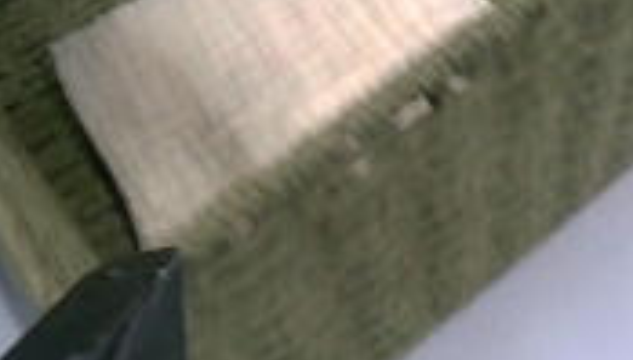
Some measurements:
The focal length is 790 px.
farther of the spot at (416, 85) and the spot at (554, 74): The spot at (554, 74).
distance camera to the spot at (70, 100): 30.6 cm.
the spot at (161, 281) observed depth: 9.0 cm.
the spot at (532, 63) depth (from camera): 18.5 cm.
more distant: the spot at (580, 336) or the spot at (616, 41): The spot at (580, 336).
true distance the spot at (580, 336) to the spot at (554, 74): 9.1 cm.
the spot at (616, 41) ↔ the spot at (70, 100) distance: 19.8 cm.
